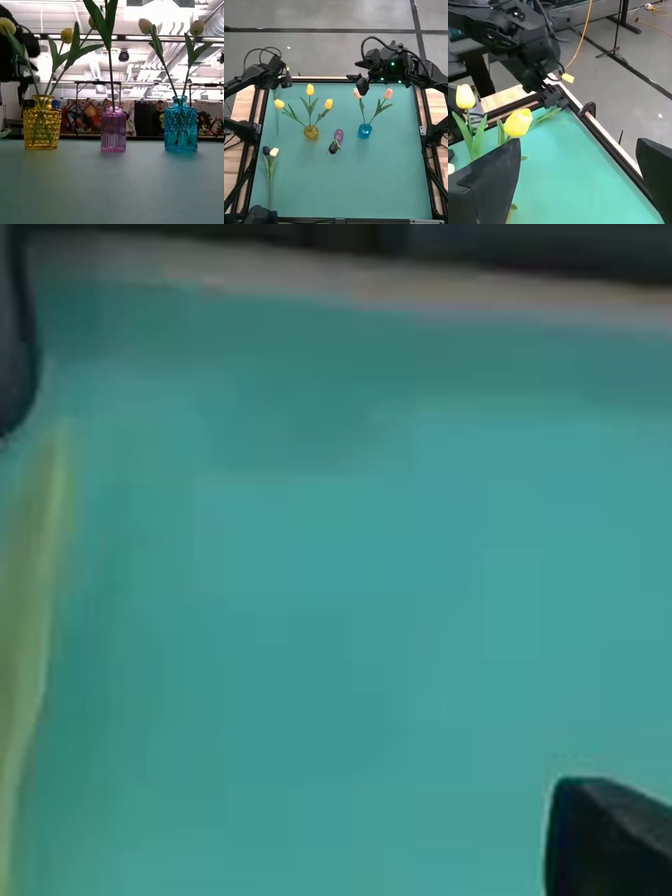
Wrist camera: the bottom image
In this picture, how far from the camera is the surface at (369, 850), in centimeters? 21.3
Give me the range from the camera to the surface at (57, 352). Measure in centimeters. 21.3
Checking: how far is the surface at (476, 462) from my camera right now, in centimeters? 22.2
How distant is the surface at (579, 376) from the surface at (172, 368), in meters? 0.068
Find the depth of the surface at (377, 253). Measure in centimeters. 20.3
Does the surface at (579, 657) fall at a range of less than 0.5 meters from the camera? Yes.
